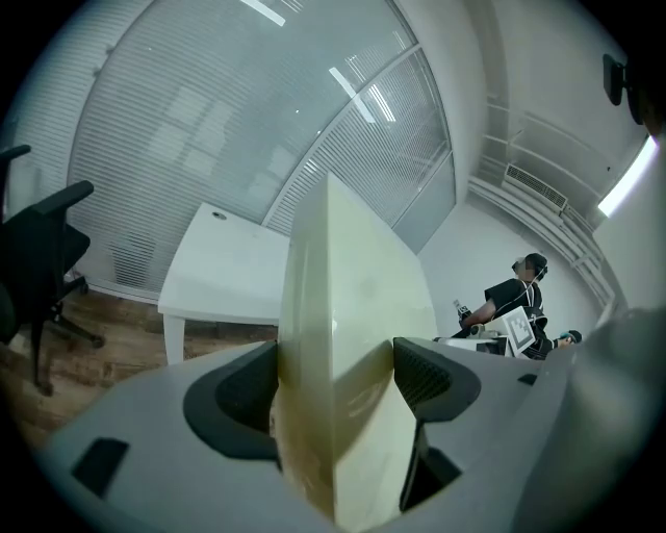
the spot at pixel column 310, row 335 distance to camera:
71 millimetres
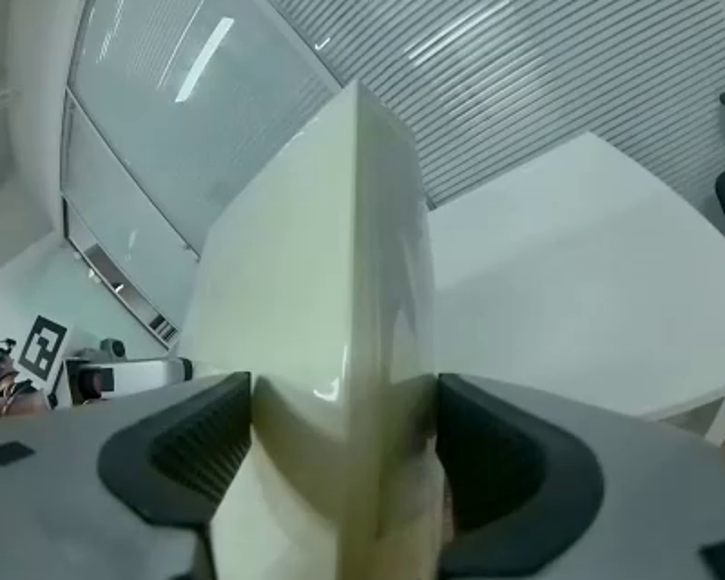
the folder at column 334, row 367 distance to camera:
98 millimetres
